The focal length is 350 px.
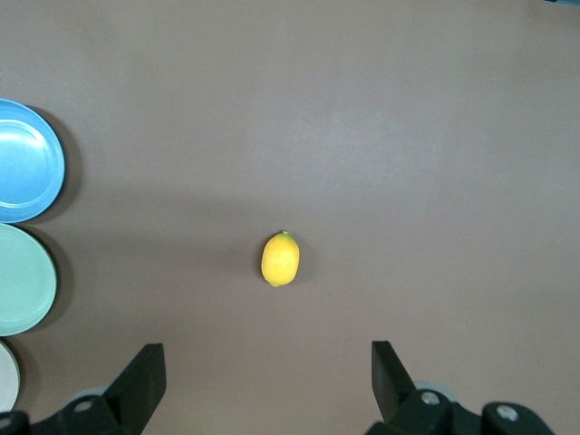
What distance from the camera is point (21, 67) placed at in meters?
0.560

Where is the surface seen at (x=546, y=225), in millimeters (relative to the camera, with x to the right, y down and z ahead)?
(456, 11, 622)

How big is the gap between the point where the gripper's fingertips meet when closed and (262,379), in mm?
540

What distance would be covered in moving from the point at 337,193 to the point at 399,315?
252 millimetres

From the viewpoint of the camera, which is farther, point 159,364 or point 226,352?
point 226,352

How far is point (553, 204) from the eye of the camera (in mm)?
617

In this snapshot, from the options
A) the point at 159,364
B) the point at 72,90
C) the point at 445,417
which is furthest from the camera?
the point at 72,90

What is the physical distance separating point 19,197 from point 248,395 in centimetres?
52.6

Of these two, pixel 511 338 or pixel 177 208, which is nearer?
pixel 177 208

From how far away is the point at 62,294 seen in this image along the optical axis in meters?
0.614

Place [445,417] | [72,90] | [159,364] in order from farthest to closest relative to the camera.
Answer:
[72,90] > [159,364] > [445,417]

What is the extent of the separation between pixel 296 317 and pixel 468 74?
1.676ft

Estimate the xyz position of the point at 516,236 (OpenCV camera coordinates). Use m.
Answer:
(0.401, 0.031, 0.623)

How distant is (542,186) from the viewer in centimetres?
61.2

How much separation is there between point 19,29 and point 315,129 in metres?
0.496

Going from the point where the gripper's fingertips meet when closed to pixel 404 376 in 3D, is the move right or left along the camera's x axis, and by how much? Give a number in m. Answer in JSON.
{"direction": "right", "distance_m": 0.049}

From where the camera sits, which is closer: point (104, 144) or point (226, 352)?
point (104, 144)

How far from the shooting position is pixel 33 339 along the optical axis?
0.623 meters

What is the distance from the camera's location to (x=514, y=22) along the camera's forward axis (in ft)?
1.881

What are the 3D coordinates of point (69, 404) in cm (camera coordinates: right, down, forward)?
(-6.6, 5.5, 10.3)

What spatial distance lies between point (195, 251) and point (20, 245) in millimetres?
292

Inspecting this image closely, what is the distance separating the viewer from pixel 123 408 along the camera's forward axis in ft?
0.373

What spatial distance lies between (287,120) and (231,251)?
9.61 inches

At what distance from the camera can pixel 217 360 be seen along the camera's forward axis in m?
0.639

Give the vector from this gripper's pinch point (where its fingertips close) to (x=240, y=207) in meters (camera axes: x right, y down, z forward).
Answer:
(-0.078, -0.080, 0.439)

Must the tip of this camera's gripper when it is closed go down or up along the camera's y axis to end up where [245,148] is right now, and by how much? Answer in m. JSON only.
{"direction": "up", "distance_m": 0.179}

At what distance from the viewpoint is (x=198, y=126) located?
583 millimetres
